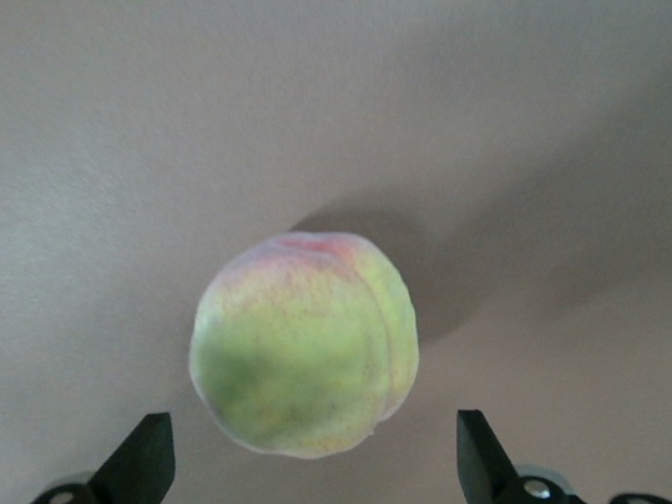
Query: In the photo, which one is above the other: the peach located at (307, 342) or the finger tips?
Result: the peach located at (307, 342)
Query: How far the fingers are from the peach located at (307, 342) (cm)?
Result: roughly 4.1 centimeters
